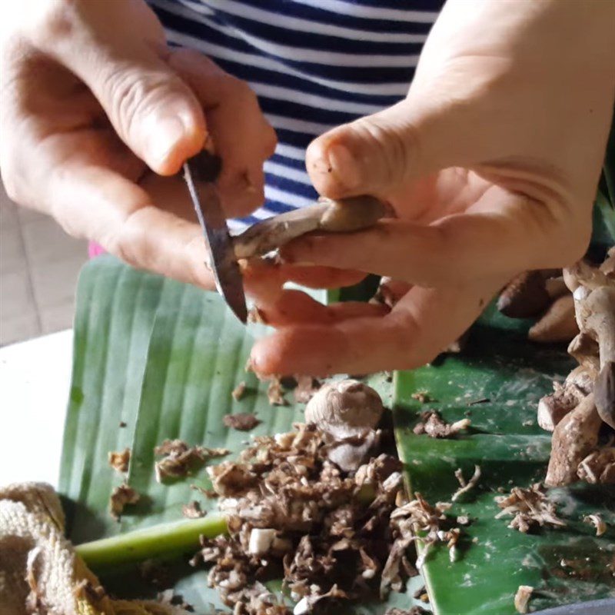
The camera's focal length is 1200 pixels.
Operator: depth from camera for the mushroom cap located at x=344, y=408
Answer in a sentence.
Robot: Looking through the camera, the mushroom cap located at x=344, y=408 is about 25.3 in away.
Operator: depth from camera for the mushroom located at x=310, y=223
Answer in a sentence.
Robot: Looking through the camera, the mushroom located at x=310, y=223 is about 17.9 in away.
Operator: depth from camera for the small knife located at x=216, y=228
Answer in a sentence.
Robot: Looking through the camera, the small knife located at x=216, y=228 is about 17.9 in away.
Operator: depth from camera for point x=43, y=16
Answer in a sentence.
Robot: Looking through the camera, point x=43, y=16 is about 21.1 in away.
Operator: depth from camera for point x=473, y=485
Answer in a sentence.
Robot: Looking through the camera, point x=473, y=485 is about 23.7 in away.
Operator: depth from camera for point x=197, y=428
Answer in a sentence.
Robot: Looking through the camera, point x=197, y=428 is about 27.1 in away.
